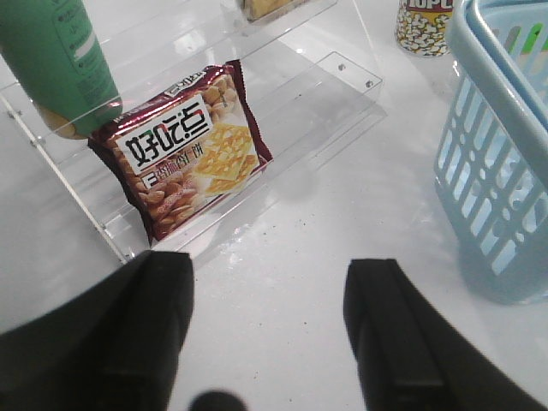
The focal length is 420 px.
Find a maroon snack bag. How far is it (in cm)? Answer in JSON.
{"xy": [187, 149], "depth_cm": 36.2}
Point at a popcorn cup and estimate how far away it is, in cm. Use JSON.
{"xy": [423, 19], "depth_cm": 52.7}
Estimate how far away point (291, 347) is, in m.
0.350
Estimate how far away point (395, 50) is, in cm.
57.8
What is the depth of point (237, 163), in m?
0.411
